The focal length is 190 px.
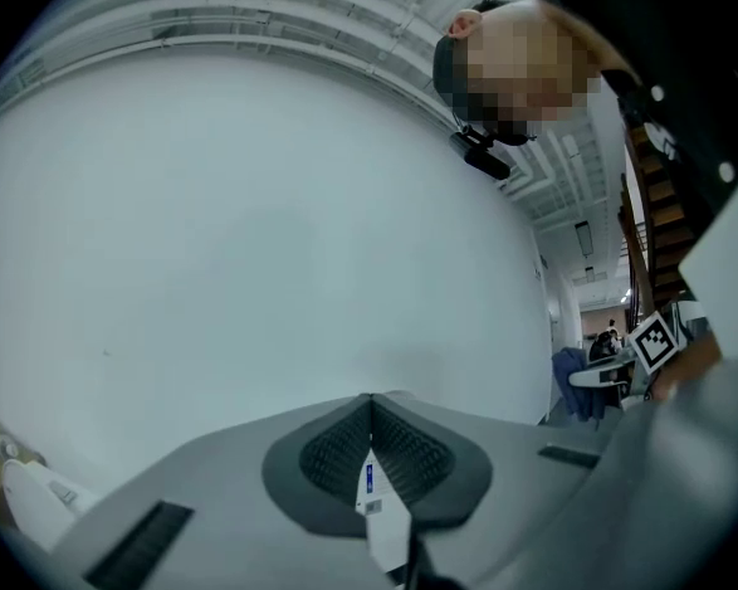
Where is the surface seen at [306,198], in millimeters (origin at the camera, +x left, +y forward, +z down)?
(184, 507, -287)

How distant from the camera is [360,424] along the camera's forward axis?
9.2 centimetres

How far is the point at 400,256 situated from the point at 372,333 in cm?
28.5

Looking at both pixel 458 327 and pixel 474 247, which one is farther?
pixel 474 247

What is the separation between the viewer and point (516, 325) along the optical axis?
3.387 ft

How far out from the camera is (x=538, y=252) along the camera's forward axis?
1821 millimetres

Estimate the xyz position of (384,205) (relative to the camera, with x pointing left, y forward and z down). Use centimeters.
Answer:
(-5.5, 65.0, -32.4)

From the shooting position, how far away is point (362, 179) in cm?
63.1

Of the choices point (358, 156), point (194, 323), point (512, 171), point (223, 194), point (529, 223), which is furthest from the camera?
point (529, 223)

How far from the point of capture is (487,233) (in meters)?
1.06

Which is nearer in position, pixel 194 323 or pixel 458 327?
pixel 194 323

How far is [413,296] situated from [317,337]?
0.34 m

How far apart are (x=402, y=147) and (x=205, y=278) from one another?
100.6 centimetres

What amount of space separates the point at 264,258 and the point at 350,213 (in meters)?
0.30

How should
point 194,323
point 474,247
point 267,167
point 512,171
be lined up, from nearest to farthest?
point 194,323 → point 267,167 → point 474,247 → point 512,171

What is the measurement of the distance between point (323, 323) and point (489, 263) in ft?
3.25

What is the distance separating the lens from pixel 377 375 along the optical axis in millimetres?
501

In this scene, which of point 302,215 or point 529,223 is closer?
point 302,215

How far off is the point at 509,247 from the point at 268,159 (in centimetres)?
157.7

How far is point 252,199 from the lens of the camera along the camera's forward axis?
1.409ft

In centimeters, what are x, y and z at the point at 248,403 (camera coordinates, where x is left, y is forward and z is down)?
(26.7, 33.9, 23.9)

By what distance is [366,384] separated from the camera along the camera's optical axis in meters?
0.48

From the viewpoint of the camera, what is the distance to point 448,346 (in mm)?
663
